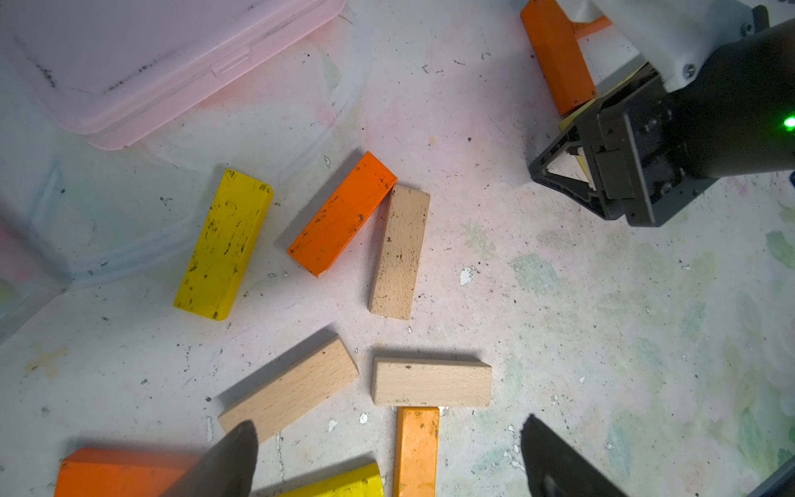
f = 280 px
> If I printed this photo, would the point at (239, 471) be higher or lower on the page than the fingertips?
lower
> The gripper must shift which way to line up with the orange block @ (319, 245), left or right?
left
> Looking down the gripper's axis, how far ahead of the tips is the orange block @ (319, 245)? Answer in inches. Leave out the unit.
4.4
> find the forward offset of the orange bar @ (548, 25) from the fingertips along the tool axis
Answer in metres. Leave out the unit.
0.221
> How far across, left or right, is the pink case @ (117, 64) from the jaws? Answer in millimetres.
152 to the left
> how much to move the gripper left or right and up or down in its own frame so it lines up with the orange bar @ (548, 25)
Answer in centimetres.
12.9 to the right and 14.9 up
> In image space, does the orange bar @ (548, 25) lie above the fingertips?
yes
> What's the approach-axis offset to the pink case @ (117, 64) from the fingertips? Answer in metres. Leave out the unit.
0.125
